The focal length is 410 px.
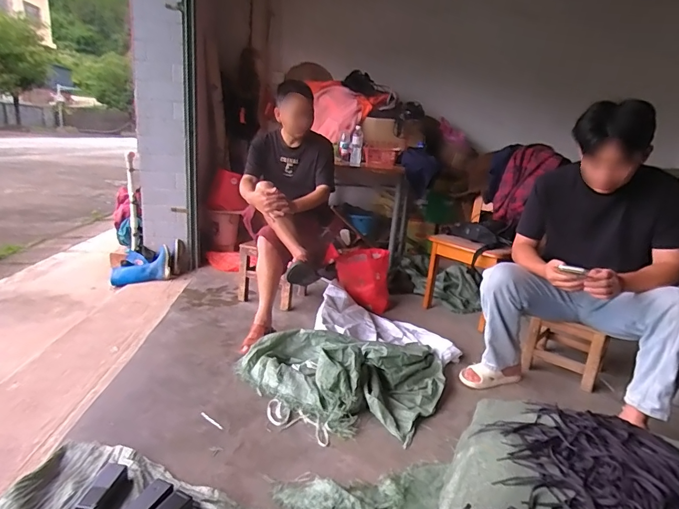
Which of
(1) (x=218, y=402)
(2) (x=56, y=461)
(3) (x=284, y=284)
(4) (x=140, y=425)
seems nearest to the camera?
(2) (x=56, y=461)

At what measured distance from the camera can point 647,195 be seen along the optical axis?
143.1 cm

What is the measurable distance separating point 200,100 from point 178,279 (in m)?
1.154

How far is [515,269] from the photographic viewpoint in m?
1.491

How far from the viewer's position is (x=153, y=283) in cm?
247.0

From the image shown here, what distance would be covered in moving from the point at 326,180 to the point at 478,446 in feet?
5.077

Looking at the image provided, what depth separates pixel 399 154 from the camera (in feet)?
9.226

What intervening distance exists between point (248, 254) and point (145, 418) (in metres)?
1.097

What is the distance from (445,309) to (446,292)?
0.188 meters

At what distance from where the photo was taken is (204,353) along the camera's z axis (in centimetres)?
176.0

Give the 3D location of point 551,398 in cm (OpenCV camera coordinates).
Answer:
(84.6, 57.4, 165.5)

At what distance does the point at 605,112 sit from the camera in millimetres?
1305

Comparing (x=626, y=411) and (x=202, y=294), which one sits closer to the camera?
(x=626, y=411)

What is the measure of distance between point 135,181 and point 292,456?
6.669ft

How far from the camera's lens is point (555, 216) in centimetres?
162.8

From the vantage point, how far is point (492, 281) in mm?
1538

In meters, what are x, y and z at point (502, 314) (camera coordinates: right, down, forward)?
(0.622, 0.227, 1.580)

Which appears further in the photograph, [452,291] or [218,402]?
[452,291]

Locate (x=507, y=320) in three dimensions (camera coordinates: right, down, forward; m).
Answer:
(0.644, 0.255, 1.594)

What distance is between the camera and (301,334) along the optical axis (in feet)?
5.813

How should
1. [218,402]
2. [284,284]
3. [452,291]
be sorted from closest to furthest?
1. [218,402]
2. [284,284]
3. [452,291]

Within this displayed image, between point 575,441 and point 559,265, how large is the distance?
0.615 meters

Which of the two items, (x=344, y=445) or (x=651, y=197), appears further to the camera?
(x=651, y=197)
